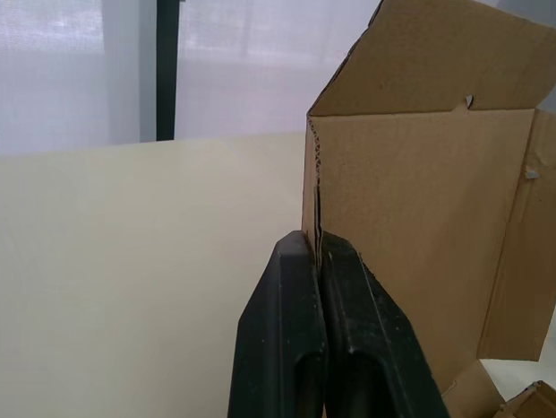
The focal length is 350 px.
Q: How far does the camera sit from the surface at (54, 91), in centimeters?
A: ~56.0 cm
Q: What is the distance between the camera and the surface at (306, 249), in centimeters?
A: ~7.8 cm
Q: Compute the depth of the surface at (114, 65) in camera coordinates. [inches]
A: ~22.7 in
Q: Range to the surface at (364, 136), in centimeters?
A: ~11.3 cm
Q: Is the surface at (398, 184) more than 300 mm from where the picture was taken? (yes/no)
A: no
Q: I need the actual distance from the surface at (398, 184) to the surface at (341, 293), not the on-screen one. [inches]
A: ~3.2 in
